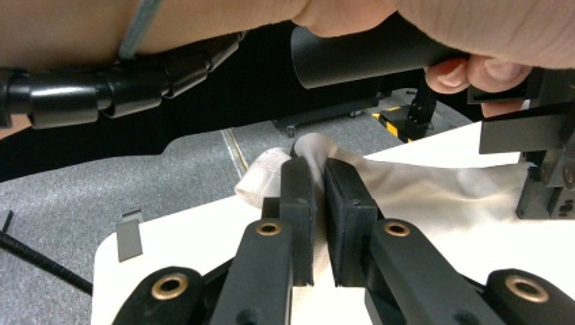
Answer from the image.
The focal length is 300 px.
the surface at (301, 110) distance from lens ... 1.49m.
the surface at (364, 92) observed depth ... 1.60m.
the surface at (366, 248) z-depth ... 0.09m.
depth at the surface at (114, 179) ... 1.28m.
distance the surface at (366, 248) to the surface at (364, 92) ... 1.61m.
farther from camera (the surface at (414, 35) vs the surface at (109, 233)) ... The surface at (109, 233).
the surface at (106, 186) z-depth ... 1.25m.
